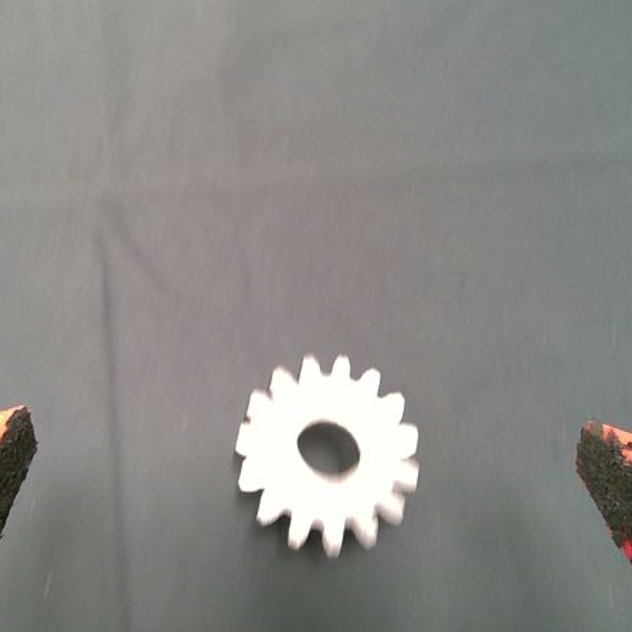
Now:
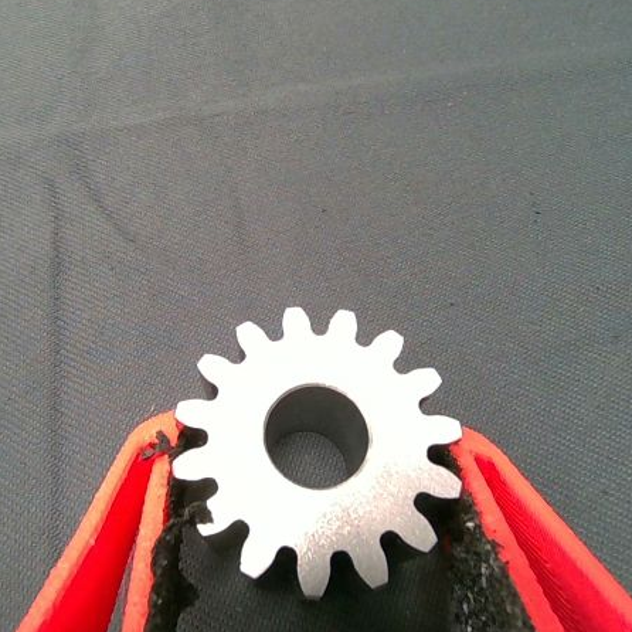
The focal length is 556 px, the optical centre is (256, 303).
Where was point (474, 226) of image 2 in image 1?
[417, 289]
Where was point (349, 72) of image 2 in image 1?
[332, 156]
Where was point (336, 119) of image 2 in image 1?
[321, 196]
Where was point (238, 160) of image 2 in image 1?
[246, 226]
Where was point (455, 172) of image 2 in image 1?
[407, 246]
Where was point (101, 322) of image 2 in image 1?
[144, 351]
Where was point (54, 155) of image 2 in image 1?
[100, 211]
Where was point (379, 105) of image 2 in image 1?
[353, 187]
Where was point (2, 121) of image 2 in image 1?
[55, 177]
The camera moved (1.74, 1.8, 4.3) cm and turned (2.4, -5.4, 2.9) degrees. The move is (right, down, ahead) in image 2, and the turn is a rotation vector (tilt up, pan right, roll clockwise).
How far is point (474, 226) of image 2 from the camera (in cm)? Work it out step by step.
Same point in image 1: (417, 289)
Lens distortion: small
Without the rotation = (417, 289) rotated by (-2.4, 5.4, -2.9) degrees = (475, 302)
Shift in y = 302 - 226 = 76 px
Pixels from centre = 302 - 303 = -1 px
Depth = (focal length · move down - pixels from centre · move ahead) / shift = (556 · 1.8 - (-1) · 4.3) / 76 = (1000.8 - (-4.3)) / 76 = 1005.1 / 76 = 13.2 cm
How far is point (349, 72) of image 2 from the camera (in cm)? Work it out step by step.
Same point in image 1: (332, 156)
Lens distortion: small
Without the rotation = (332, 156) rotated by (-2.4, 5.4, -2.9) degrees = (378, 173)
Shift in y = 173 - 72 = 101 px
Pixels from centre = 173 - 303 = -130 px
Depth = (focal length · move down - pixels from centre · move ahead) / shift = (556 · 1.8 - (-130) · 4.3) / 101 = (1000.8 - (-559)) / 101 = 1559.8 / 101 = 15.4 cm
